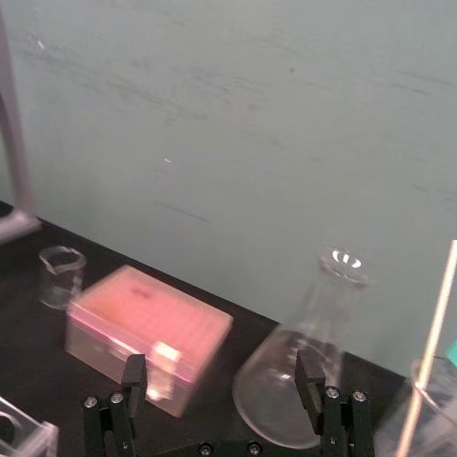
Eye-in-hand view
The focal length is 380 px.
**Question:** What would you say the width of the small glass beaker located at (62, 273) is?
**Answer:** About 38 mm across.

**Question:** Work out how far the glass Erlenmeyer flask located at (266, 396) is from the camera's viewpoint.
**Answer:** It's 295 mm away.

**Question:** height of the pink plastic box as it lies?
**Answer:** Its top is 56 mm up.

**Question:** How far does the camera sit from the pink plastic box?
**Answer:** I'd estimate 313 mm.

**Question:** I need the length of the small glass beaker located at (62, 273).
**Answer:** I make the small glass beaker located at (62, 273) about 62 mm.

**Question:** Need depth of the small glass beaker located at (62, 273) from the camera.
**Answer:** 350 mm from the camera.

